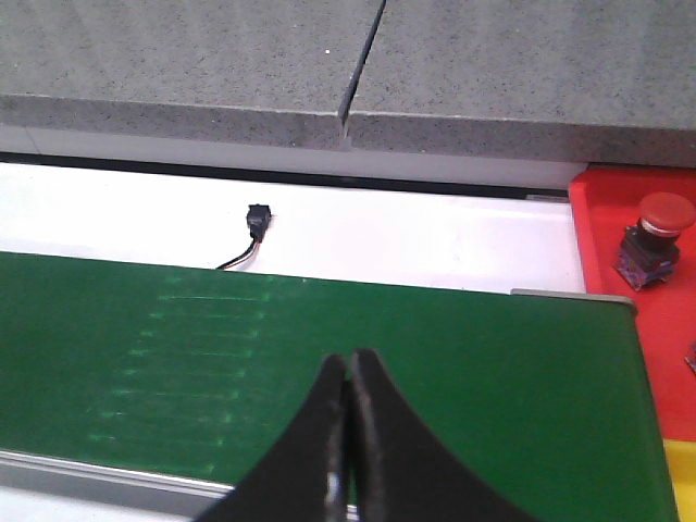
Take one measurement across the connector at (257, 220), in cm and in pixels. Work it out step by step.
Actual size ≈ 3.3 cm
Edges: (253, 237), (262, 204)
Size in the image = √((262 − 253)² + (237 − 204)²) = 34 px
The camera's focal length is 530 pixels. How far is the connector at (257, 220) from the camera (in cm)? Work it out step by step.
Depth = focal length × actual size / size in the image = 530 × 3.3 / 34 = 51.4 cm
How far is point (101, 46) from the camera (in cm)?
58.9
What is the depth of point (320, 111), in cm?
47.8
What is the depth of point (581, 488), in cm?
27.7
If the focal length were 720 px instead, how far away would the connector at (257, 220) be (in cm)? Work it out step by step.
Depth = focal length × actual size / size in the image = 720 × 3.3 / 34 = 69.9 cm
